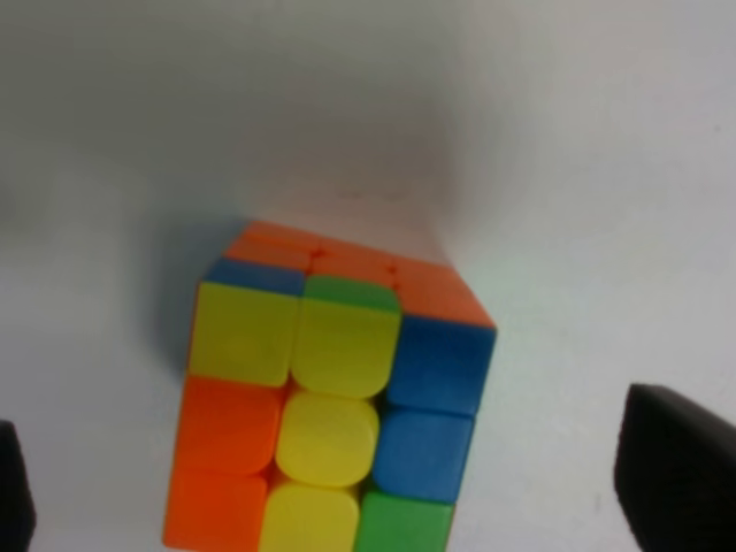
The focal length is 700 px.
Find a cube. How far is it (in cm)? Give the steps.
Location: (422, 445)
Endpoints: (378, 445), (465, 463)
Apparent span = √((465 - 378)² + (463 - 445)²) = 89 px
Physical span ≈ 1.8 cm
Depth = focal length × physical span / apparent span = 700 × 1.8 / 89 = 14.2 cm
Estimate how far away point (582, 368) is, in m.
0.20
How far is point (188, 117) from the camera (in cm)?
18.2
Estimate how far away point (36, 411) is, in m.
0.20
